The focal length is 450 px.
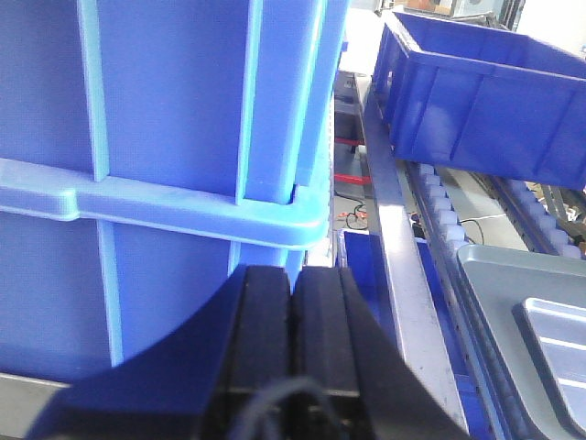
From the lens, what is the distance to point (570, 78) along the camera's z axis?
0.631 meters

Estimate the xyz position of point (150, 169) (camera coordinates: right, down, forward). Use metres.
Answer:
(-0.063, -0.014, 0.221)

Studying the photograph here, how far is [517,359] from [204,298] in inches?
10.90

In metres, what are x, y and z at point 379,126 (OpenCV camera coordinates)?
(0.181, -0.129, 0.812)

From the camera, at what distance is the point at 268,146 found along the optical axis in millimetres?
211

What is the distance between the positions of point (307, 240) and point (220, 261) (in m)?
0.051

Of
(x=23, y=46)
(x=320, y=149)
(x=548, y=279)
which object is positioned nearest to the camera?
(x=23, y=46)

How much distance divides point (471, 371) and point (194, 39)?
369 mm

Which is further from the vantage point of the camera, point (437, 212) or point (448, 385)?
point (437, 212)

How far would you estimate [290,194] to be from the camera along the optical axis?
0.231 m

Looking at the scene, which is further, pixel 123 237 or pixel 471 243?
pixel 471 243

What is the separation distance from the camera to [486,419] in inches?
14.10

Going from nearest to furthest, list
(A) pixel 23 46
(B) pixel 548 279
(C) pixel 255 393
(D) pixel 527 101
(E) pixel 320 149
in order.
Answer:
(C) pixel 255 393, (A) pixel 23 46, (E) pixel 320 149, (B) pixel 548 279, (D) pixel 527 101

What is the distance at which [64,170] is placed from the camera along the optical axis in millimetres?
223

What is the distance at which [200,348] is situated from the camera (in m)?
0.076

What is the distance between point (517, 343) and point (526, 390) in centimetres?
5.5

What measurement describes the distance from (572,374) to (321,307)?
36.8 cm

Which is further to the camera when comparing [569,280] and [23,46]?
[569,280]

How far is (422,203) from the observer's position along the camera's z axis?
0.657 meters

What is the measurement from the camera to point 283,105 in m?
0.201

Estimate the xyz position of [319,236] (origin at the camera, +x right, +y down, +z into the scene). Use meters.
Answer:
(0.020, 0.020, 0.225)

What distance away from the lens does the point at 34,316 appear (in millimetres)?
275
